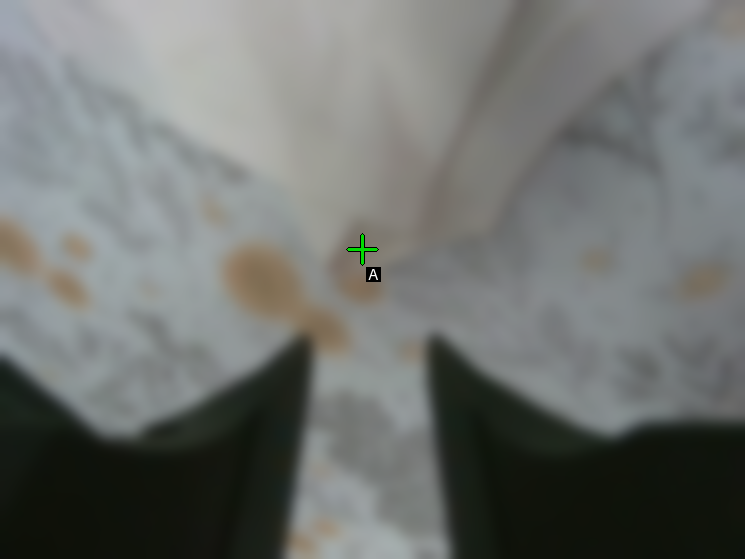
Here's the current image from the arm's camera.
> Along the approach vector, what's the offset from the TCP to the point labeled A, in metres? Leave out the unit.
0.067
